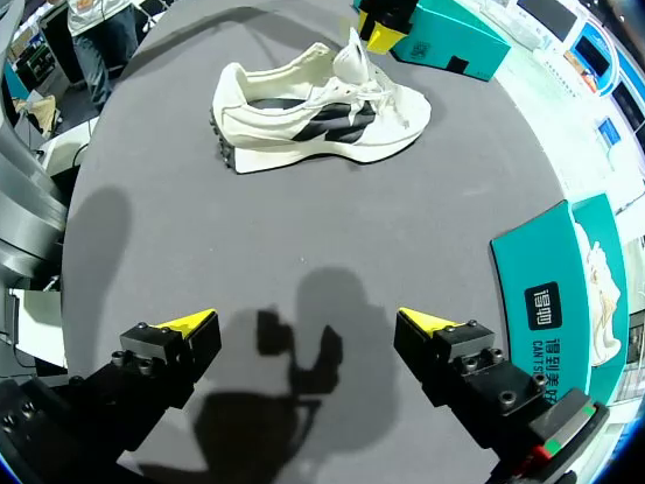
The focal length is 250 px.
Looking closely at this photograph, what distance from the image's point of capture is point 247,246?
25.4 cm

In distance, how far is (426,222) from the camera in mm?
289

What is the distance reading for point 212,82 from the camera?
1.054ft

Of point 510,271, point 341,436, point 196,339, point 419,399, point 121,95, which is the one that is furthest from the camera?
point 121,95

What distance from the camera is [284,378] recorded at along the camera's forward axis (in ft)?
0.718

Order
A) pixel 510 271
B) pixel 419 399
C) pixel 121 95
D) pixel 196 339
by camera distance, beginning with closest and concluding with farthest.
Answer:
pixel 196 339
pixel 419 399
pixel 510 271
pixel 121 95

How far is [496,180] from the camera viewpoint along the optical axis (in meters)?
0.333

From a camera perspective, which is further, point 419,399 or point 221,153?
point 221,153

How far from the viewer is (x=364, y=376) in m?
0.229

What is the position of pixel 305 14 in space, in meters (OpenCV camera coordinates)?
(-0.034, -0.586, 0.436)

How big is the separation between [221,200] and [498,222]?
389 mm

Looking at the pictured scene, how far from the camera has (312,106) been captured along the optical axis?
0.215 meters

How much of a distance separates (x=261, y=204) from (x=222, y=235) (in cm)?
5.6

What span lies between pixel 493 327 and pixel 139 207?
48.7cm

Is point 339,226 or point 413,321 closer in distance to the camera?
point 413,321

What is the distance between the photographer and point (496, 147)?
359 millimetres

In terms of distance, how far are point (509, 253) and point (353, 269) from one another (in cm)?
23.6

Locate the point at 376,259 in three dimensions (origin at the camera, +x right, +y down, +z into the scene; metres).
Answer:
(0.059, 0.019, 0.268)

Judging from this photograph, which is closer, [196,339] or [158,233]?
[196,339]

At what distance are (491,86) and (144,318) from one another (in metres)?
0.843

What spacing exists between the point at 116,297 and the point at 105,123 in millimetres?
321

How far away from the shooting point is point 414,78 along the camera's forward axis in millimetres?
384

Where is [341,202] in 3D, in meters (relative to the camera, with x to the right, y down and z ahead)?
(0.022, -0.046, 0.282)
